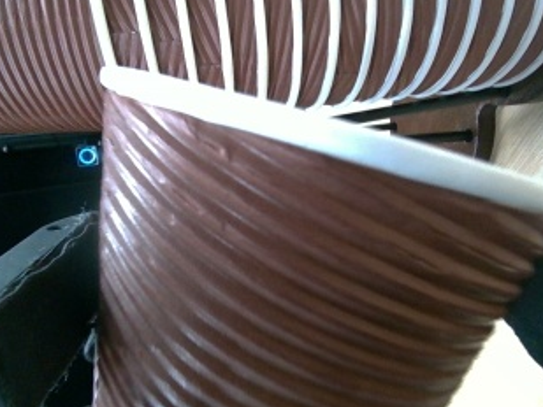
Question: Give me the range from the camera to pixel x=448, y=44.
Answer: About 15.7cm from the camera.

Question: Is pixel x=109, y=51 or is pixel x=27, y=293 the farther one from the camera?
Answer: pixel x=109, y=51

Question: Need depth of pixel x=355, y=20 from the camera.
Answer: About 14.4cm.

Question: In this picture, how far from the camera is pixel x=255, y=46?
Answer: Depth: 14.1cm.

Question: Camera distance of pixel x=315, y=92?
Answer: Maybe 16.4cm.

Question: Find the distance between pixel x=324, y=99 and the camera.
Answer: Pixel x=324, y=99 sits about 17.0cm away.

Question: Give an estimate of the distance between pixel x=324, y=99 and pixel x=355, y=20.
Answer: About 3.6cm apart.

